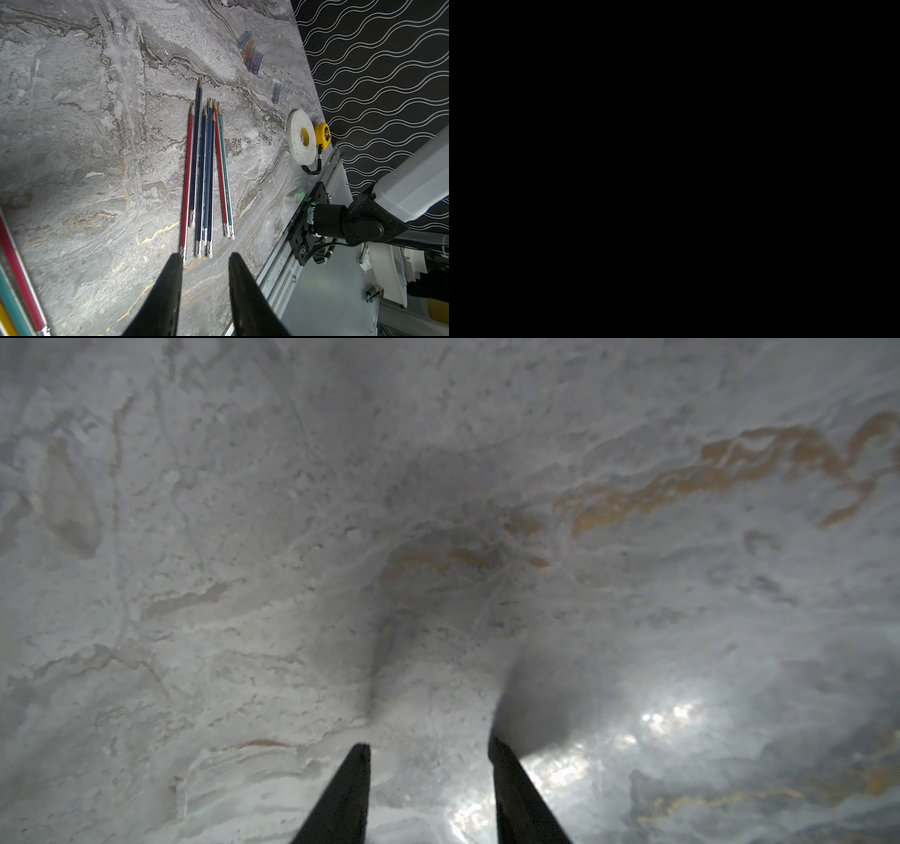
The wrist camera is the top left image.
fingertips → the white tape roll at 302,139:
0.416 metres
